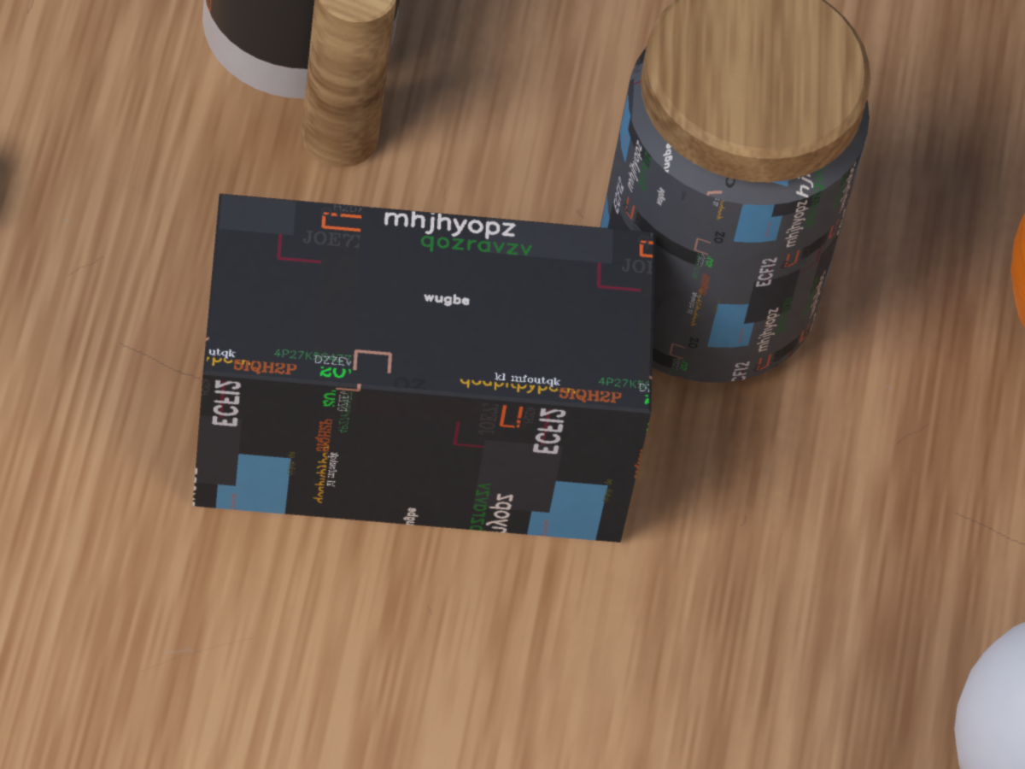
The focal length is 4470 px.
1. Is the box at (425, 368) nearer than 3 metres to the camera or not?
yes
2. Where along the depth axis is the spot at pixel (1023, 676), counting from the camera? Give it in m. No need to be exact. Digits only.
1.2
3. depth of the jar at (740, 175)
Give it in m. No need to be exact. Digits only.
1.2
4. Is the spot at pixel (736, 761) less than 0.5 metres from the camera?
no
5. what depth is the spot at pixel (553, 355) at
Give it in m. No need to be exact. Digits only.
1.2
